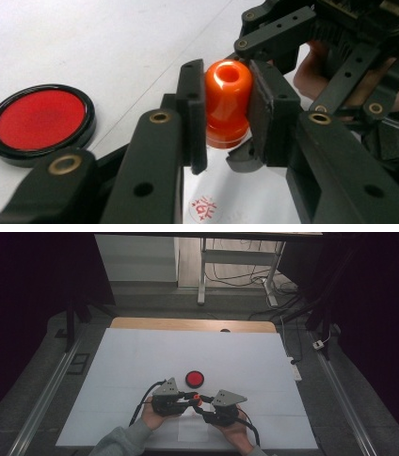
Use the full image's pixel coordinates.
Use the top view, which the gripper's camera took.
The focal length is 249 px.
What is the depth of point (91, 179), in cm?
5.9
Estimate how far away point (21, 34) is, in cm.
25.4
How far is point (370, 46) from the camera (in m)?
0.125
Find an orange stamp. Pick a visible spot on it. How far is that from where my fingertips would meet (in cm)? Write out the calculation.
Where the fingertips would meet: at (220, 94), depth ≈ 10.8 cm
Orange stamp: at (227, 102), depth ≈ 10.1 cm
Ahead = object depth − fingertip depth = 10.1 − 10.8 = -0.7 cm
Right of the fingertips ≈ 0.3 cm
Down from the fingertips ≈ 0.3 cm
Distance = √(ahead² + right² + down²) = √((-0.7)² + 0.3² + 0.3²) = 0.8 cm
